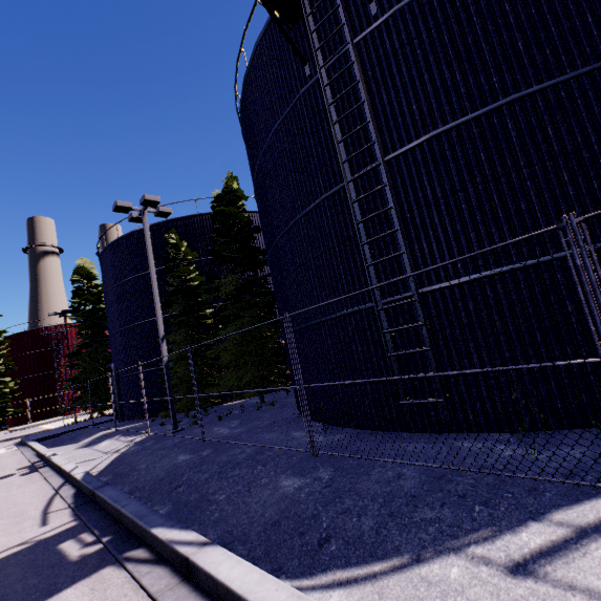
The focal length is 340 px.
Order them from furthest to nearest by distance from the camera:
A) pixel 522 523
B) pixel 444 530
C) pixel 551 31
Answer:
pixel 551 31, pixel 444 530, pixel 522 523

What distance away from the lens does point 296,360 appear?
7433 mm

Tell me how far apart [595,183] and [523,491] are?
5.23 m

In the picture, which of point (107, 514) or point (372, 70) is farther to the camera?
point (372, 70)

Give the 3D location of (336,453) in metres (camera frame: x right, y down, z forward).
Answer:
(0.71, 3.06, 6.73)

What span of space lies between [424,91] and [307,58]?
3.79 metres

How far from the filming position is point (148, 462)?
1025 cm

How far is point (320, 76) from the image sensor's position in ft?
27.0

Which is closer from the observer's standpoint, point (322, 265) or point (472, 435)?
point (472, 435)

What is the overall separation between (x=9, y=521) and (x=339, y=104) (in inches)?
486

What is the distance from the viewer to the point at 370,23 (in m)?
7.78

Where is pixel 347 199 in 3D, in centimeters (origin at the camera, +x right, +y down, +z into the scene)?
(118, -251, 834)

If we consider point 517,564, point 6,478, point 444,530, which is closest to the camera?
point 517,564

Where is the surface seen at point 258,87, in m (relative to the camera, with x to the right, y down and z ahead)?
(-1.41, -7.15, 11.23)

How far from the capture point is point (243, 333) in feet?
52.7

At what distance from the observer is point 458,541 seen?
12.2ft

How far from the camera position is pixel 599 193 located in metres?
5.76

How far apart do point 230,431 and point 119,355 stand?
15.4 m

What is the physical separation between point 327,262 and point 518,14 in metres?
6.20

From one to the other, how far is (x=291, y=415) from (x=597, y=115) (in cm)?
1125

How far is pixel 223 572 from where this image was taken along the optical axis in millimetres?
3557

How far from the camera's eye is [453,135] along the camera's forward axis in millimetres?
6782

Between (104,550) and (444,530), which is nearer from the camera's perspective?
(444,530)
